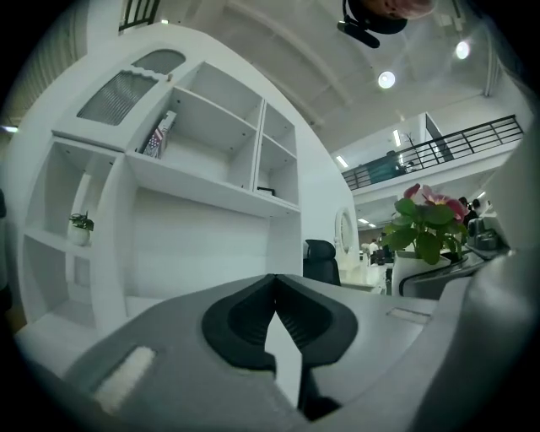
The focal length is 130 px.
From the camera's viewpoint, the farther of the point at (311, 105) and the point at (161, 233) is the point at (311, 105).
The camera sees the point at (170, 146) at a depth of 0.47 metres.
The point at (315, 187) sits 1.22 metres from the camera.
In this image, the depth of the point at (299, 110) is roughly 3.69 metres.
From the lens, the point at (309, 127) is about 1.55 metres away.
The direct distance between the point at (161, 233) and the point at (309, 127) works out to 1.96 metres.
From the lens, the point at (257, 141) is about 0.51 metres away.
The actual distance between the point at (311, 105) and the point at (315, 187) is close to 4.26 metres.
